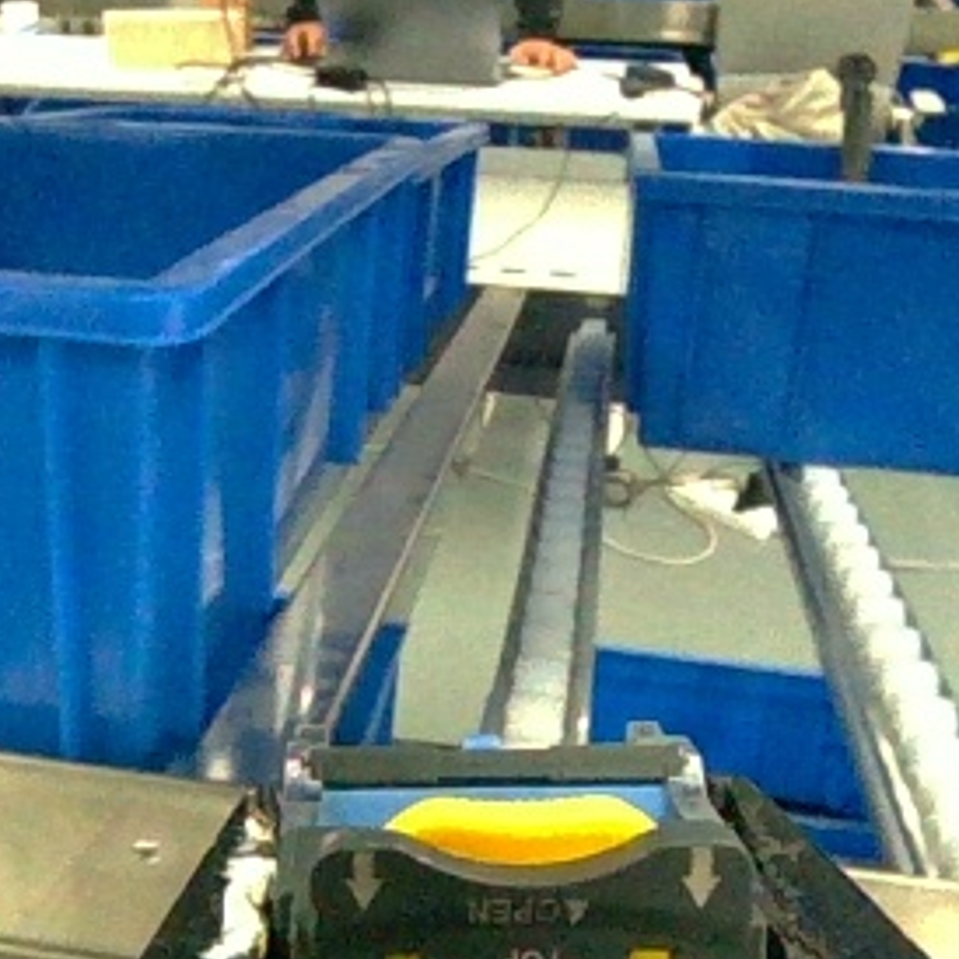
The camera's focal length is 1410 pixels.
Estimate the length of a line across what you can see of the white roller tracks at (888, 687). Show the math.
Actual span ≈ 5.7 cm
Endpoints: (840, 712), (937, 663)
Span in the image = √((937 - 840)² + (712 - 663)²) = 109 px
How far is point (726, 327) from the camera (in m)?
0.862
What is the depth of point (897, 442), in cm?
86.2
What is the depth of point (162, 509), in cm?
41.9
